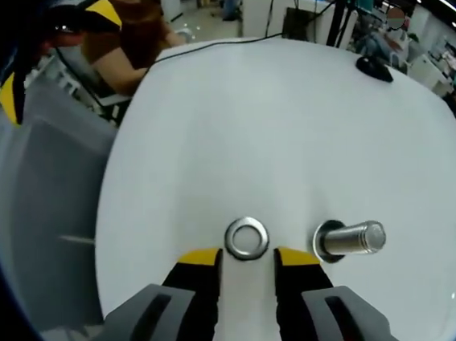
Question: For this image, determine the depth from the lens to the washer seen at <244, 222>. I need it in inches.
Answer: 5.4 in from the camera.

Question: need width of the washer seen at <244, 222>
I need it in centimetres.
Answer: roughly 3.5 cm

